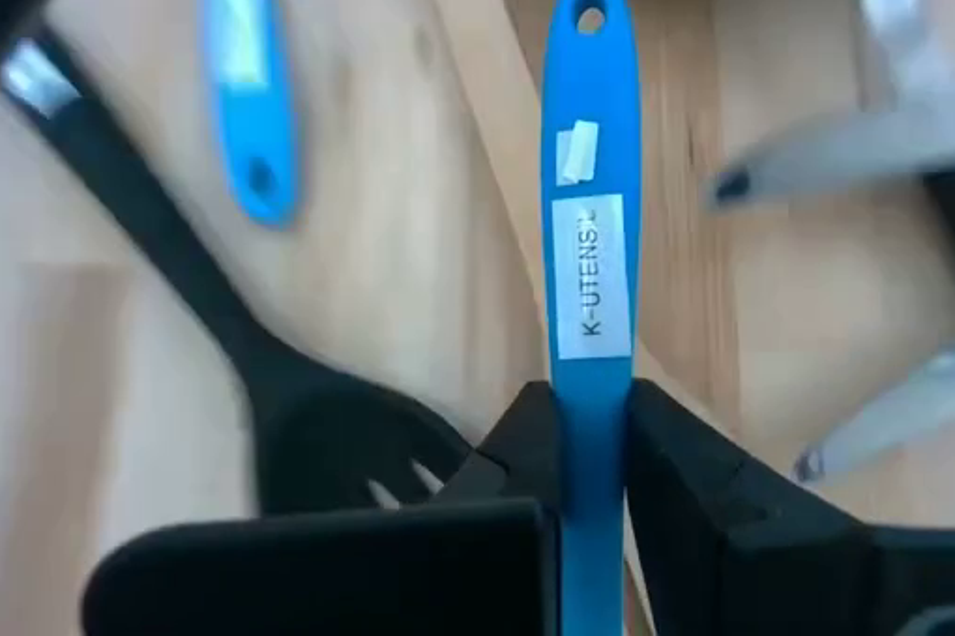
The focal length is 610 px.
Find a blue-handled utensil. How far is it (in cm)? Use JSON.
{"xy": [592, 83], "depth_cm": 10.3}
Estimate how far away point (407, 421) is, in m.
0.15
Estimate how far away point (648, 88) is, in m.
0.19
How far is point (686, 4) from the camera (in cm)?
19.6
